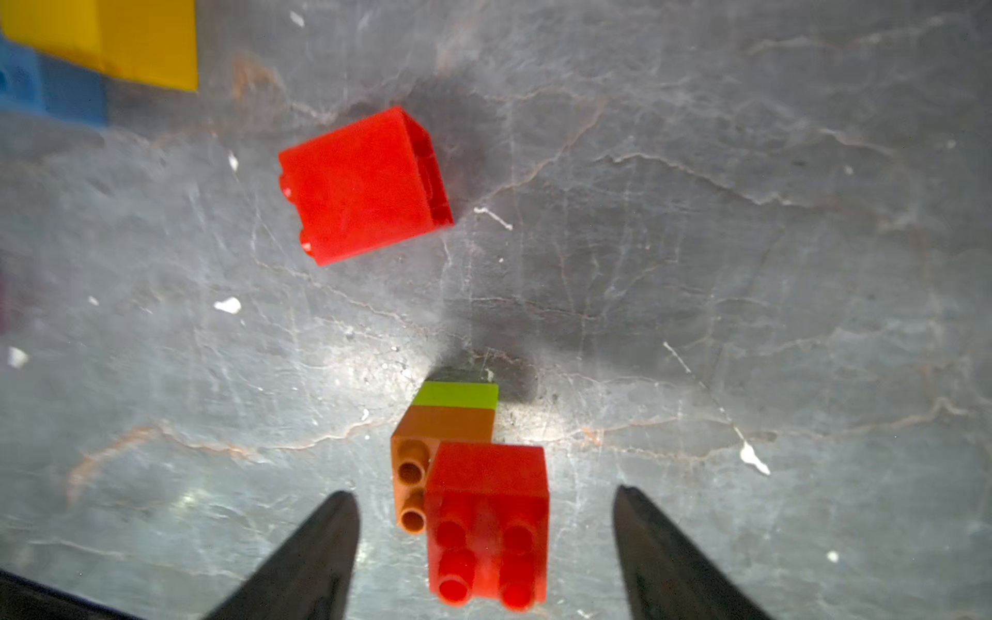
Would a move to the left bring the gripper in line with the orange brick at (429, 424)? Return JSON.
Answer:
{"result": true}
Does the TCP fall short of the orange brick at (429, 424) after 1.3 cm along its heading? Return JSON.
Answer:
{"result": true}
